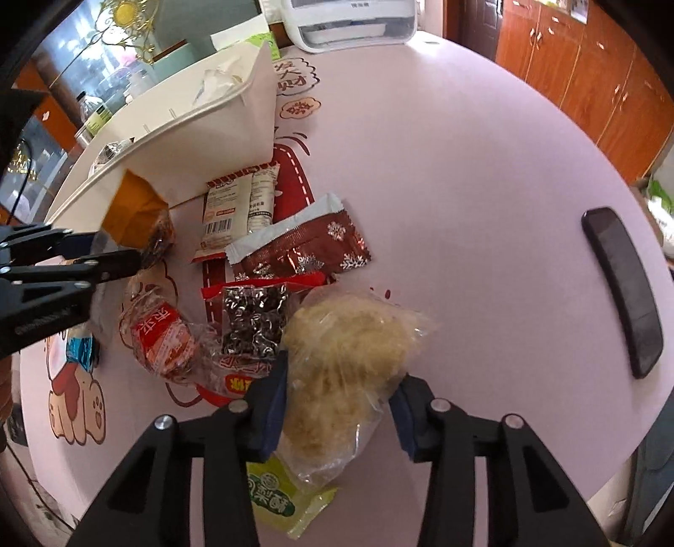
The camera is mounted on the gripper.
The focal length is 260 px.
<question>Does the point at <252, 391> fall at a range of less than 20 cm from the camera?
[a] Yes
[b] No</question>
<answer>[a]</answer>
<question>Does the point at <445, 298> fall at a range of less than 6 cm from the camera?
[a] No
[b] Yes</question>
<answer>[a]</answer>
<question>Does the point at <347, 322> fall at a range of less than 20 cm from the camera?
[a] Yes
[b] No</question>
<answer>[a]</answer>
